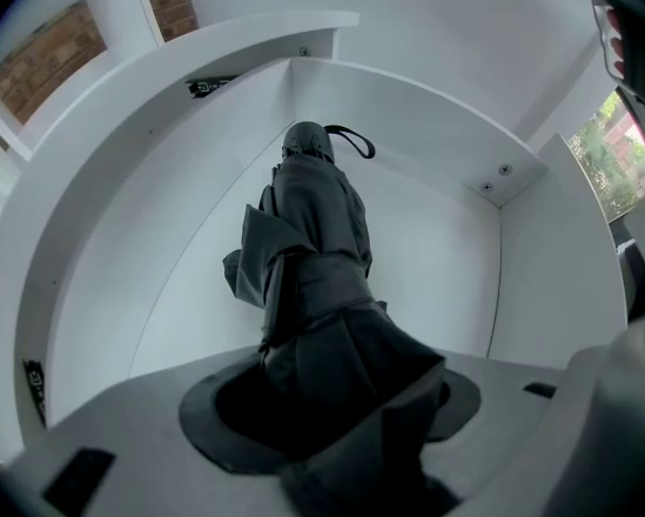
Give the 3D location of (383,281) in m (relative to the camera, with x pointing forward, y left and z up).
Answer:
(0.135, -0.048, -0.018)

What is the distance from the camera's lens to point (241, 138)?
13.8 cm

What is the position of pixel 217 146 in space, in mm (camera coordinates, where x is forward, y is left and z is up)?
(120, 87, 92)

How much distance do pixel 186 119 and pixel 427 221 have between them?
209 mm

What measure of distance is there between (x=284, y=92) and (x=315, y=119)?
49mm

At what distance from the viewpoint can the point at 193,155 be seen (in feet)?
0.34

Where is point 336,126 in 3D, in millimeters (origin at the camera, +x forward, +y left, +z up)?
(177, -15, 154)

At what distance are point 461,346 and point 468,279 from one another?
0.06m

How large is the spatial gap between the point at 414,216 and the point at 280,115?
0.596 feet

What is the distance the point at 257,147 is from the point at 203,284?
0.481 ft

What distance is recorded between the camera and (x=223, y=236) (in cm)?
14.6

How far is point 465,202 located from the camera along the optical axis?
159 mm

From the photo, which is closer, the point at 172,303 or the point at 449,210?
the point at 172,303

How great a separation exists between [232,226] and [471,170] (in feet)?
0.82

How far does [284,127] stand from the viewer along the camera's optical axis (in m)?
0.18

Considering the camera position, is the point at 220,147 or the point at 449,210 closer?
the point at 220,147

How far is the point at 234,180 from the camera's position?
0.527 ft

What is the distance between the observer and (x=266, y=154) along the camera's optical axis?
17.7 cm

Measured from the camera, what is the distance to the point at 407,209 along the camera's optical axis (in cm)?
15.5

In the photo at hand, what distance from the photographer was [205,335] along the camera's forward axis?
0.12 metres

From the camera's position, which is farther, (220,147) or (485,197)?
(485,197)
